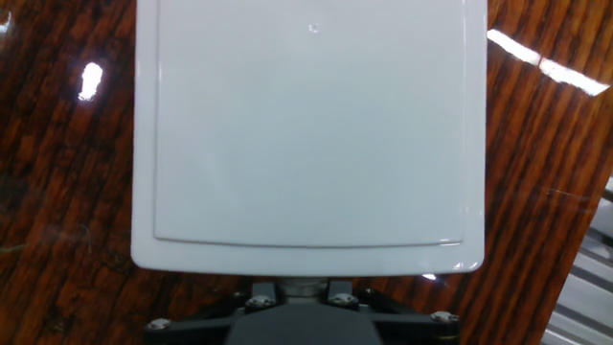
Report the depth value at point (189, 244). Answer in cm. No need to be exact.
20

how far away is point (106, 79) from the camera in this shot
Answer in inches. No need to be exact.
15

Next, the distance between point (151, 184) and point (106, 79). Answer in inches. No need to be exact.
9

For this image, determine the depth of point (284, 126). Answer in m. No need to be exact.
0.18

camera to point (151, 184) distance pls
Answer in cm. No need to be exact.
20

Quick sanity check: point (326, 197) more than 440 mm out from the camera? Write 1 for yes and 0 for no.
0

